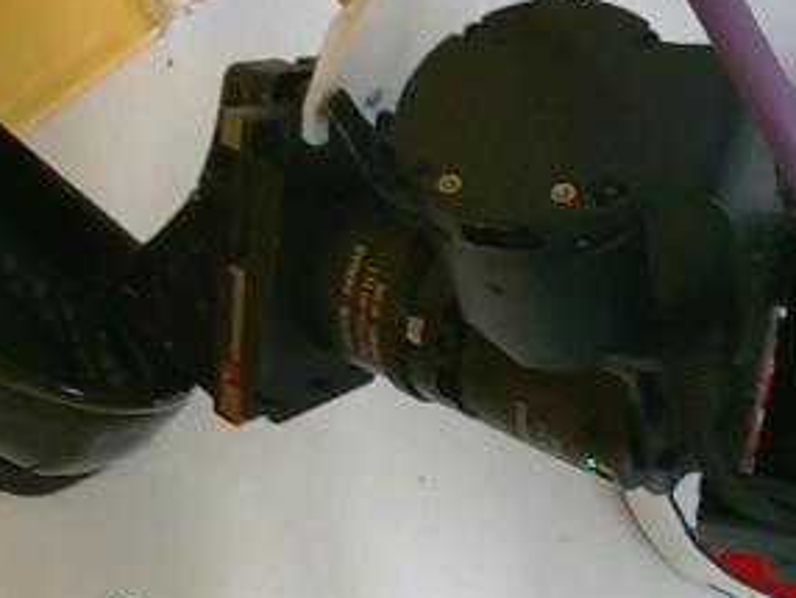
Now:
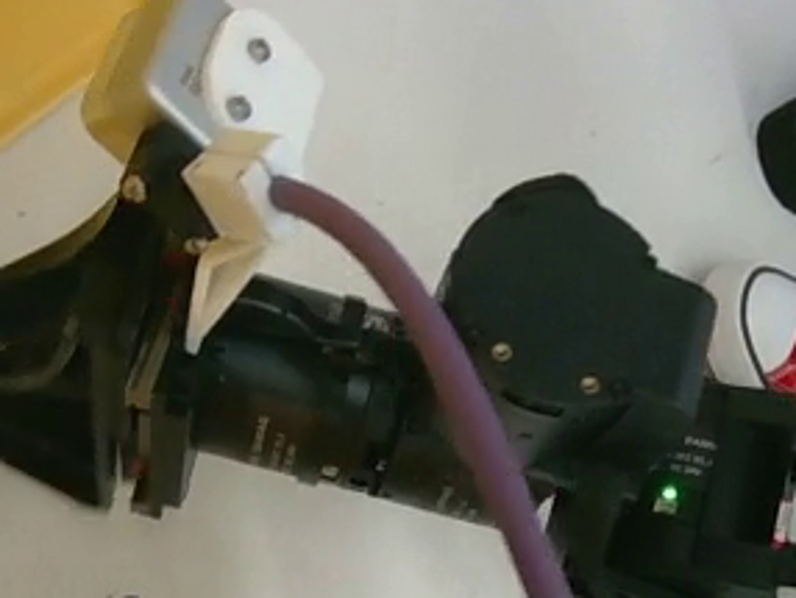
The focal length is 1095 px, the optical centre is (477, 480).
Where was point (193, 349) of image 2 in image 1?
moved
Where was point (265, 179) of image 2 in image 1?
moved
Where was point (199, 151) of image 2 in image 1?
moved
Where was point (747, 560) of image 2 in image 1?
moved
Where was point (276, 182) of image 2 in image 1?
moved
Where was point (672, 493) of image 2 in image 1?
moved
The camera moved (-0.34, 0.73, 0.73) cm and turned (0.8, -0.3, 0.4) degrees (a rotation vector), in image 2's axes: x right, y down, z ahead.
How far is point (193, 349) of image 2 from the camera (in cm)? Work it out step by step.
Match in image 1: it moved, so can't triangulate
Depth by eye ≈ 29.2 cm
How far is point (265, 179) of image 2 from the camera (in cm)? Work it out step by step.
Match in image 1: it moved, so can't triangulate
Depth by eye ≈ 23.8 cm
